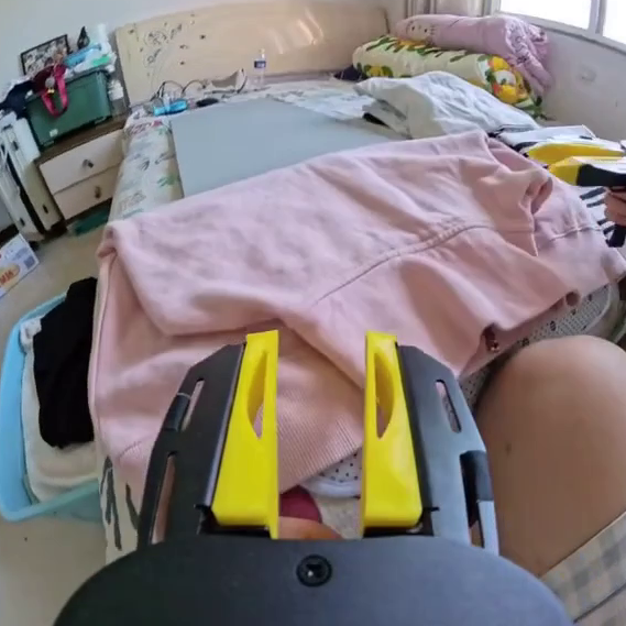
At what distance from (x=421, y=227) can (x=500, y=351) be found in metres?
0.140

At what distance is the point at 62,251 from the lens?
56.41 inches

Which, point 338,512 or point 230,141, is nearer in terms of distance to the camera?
point 338,512

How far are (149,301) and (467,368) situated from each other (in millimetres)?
270

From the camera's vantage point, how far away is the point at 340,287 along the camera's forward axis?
0.798ft

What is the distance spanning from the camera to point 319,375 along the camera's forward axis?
0.208m

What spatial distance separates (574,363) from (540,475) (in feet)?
0.253

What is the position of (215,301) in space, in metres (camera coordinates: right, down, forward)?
(-0.075, -0.009, 0.232)

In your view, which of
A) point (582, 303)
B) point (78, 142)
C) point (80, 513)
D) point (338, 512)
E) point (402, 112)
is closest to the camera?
point (338, 512)

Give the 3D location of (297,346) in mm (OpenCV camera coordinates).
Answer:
(-11, 24, 225)

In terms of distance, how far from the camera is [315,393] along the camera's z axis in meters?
0.200

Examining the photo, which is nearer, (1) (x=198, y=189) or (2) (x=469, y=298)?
(2) (x=469, y=298)

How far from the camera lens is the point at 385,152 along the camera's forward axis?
17.08 inches

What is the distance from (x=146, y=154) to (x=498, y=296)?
1046 mm

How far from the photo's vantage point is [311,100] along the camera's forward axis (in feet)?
3.860

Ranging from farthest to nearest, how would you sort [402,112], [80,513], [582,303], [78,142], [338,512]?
[78,142] → [402,112] → [80,513] → [582,303] → [338,512]

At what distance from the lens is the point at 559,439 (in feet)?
0.457

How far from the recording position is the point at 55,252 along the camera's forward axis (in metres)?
1.432

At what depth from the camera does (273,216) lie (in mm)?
329

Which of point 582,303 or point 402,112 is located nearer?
point 582,303

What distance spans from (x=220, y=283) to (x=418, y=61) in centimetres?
177.1

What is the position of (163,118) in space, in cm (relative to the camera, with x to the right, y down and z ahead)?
(-74.1, -96.5, 125.8)

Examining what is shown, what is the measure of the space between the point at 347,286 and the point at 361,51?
2.137 meters
